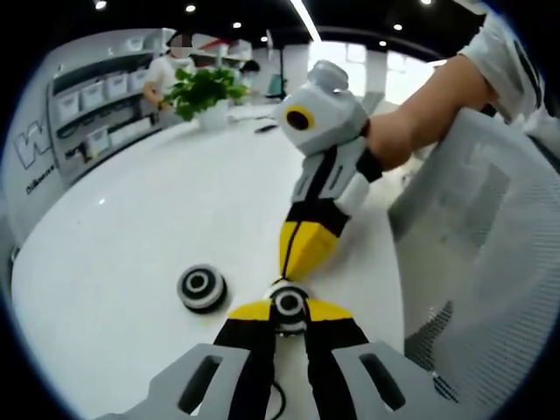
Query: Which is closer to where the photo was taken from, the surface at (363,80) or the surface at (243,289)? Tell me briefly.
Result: the surface at (243,289)
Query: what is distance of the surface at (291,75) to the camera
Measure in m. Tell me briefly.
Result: 3.56 m or so.
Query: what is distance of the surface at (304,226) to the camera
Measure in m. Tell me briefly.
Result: Maybe 0.14 m.
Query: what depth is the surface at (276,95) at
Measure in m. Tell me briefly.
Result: That's 1.71 m.
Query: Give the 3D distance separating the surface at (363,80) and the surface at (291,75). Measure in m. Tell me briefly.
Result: I'd say 1.75 m.
